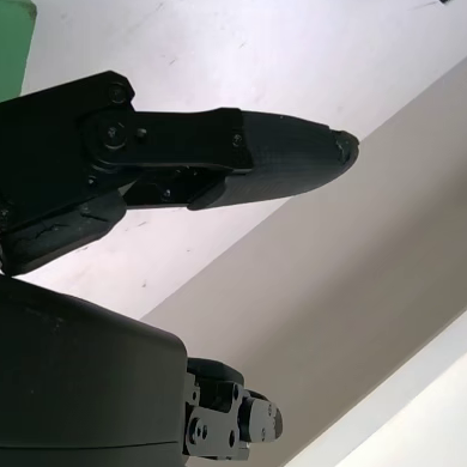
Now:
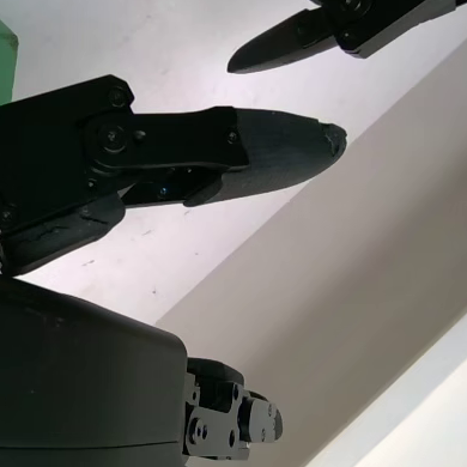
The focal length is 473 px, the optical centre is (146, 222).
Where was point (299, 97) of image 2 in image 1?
[301, 100]
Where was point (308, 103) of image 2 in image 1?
[311, 107]
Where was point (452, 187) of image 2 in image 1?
[442, 204]
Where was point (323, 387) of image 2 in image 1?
[305, 392]
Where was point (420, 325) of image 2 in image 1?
[404, 337]
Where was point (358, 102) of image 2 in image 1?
[358, 111]
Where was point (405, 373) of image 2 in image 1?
[386, 380]
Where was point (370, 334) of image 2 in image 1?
[354, 343]
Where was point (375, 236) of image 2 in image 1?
[365, 247]
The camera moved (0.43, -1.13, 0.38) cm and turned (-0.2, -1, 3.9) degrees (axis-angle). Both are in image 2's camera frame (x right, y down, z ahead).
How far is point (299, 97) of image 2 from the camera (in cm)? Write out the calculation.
Match in image 1: (301, 100)
Lens distortion: small
Without the rotation = (301, 100) rotated by (0.2, 1, -3.9) degrees = (302, 87)
Disparity in y = 87 − 97 = -10 px
Pixels from centre = 87 − 222 = -135 px
Depth = (focal length × move down − pixels from centre × move ahead) ÷ disparity = (473 × (-1.13) − (-135) × 0.38) ÷ (-10) = (-534.49 − (-51.3)) ÷ (-10) = -483.19 ÷ (-10) = 48.3 cm
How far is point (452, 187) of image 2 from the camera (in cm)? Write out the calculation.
Match in image 1: (442, 204)
Lens distortion: small
Without the rotation = (442, 204) rotated by (0.2, 1, -3.9) degrees = (452, 182)
Disparity in y = 182 − 187 = -5 px, too small to triangulate
Depth by eye ≈ 94.7 cm
